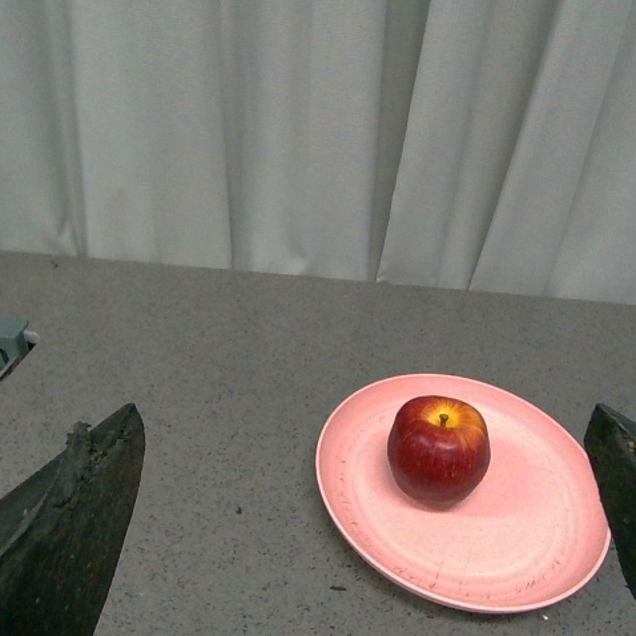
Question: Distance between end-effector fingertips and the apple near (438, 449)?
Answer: 293 mm

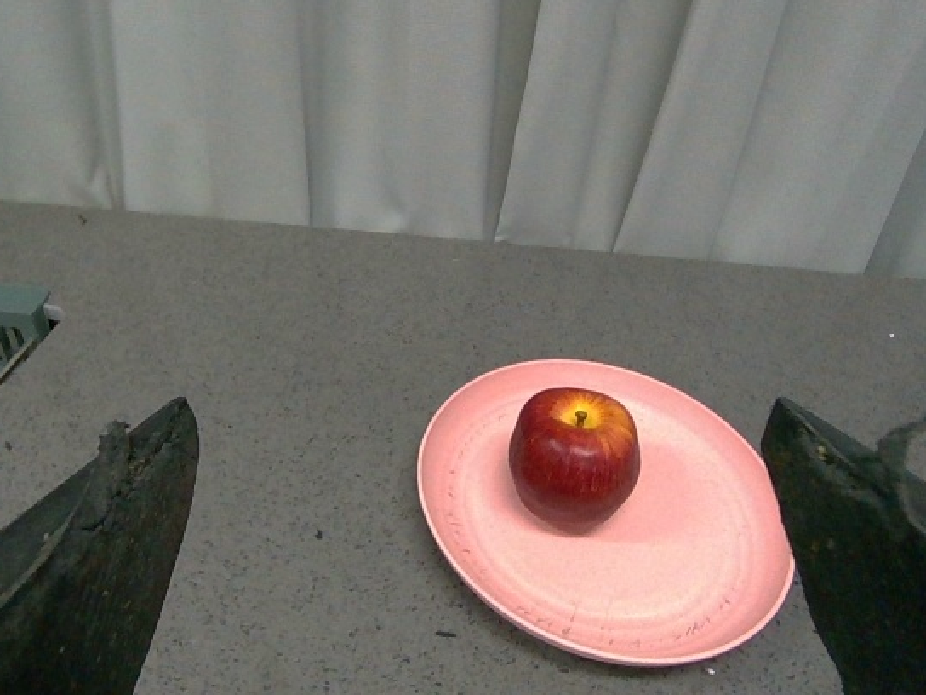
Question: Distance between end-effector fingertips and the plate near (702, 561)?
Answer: 367 mm

